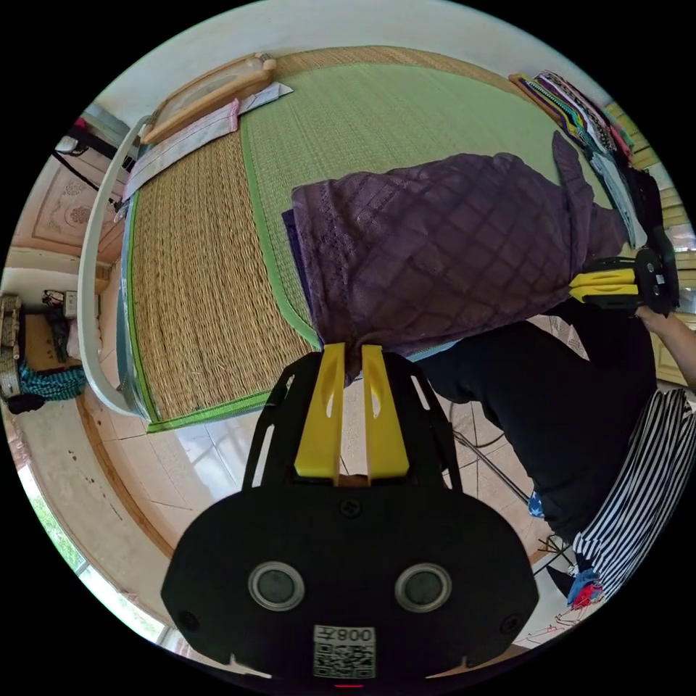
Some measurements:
The estimated depth of the spot at (222, 441) from the camera is 1069mm.
The distance from the spot at (185, 343) to the spot at (222, 441) is 1107mm.
In this image, the depth of the spot at (246, 307) is roughly 281mm.
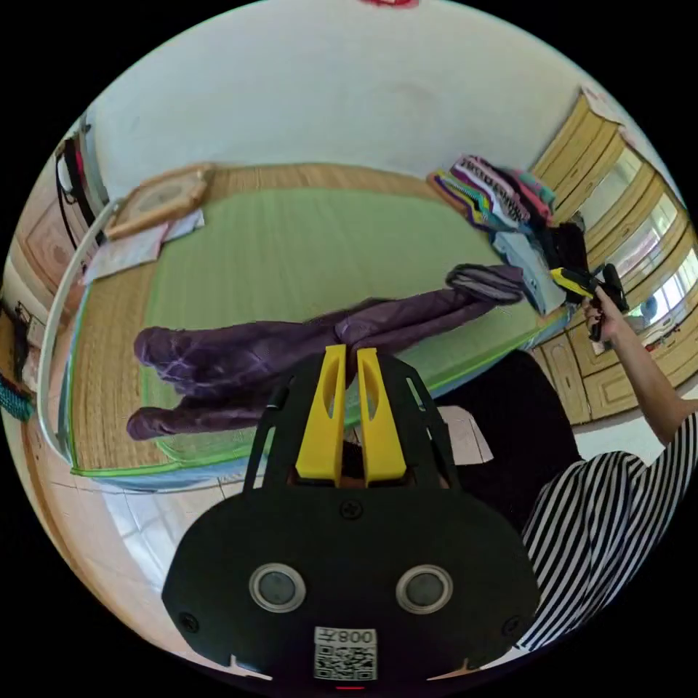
The estimated depth of the spot at (177, 271) from the camera is 434mm.
The distance from the spot at (243, 513) to the spot at (319, 248) is 665mm.
In this image, the depth of the spot at (319, 248) is roughly 585mm.
